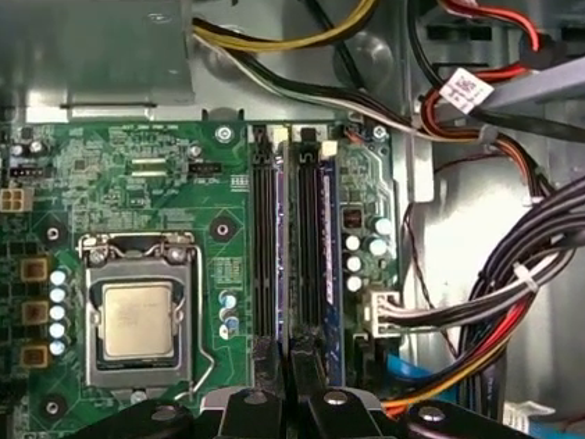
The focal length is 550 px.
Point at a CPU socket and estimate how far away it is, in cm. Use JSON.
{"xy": [139, 274], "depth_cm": 23.9}
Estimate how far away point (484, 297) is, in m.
0.20
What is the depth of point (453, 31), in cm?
27.1
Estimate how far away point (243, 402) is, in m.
0.11
